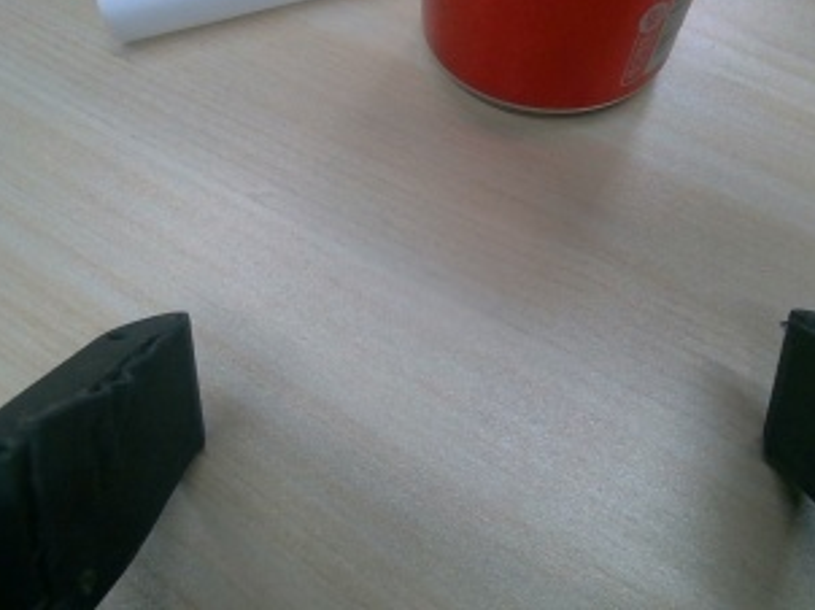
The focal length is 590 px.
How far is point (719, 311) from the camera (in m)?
0.11
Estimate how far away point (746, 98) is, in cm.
13.2
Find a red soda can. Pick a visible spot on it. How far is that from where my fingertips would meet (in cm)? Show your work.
Where the fingertips would meet: at (471, 331), depth ≈ 11.2 cm
Red soda can: at (551, 33), depth ≈ 10.8 cm
Forward = object depth - fingertip depth = 10.8 - 11.2 = -0.4 cm
Right of the fingertips ≈ 1.5 cm
Down from the fingertips ≈ -5.5 cm
Distance = √(forward² + right² + down²) = √((-0.4)² + 1.5² + (-5.5)²) = 5.7 cm
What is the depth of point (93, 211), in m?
0.12
